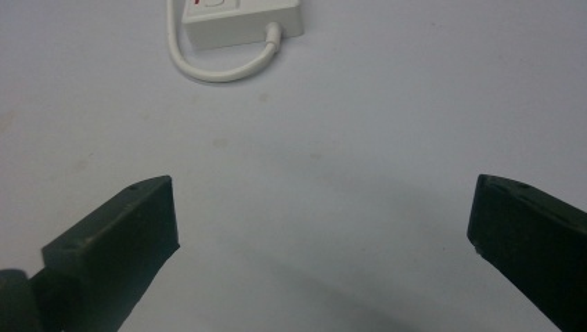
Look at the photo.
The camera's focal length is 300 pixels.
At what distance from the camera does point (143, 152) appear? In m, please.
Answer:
0.18 metres
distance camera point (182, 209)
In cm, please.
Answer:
16 centimetres
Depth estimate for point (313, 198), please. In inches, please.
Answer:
6 inches
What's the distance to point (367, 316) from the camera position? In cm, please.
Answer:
13 centimetres
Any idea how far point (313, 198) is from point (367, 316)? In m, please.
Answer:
0.06 metres
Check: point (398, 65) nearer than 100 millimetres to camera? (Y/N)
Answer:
N
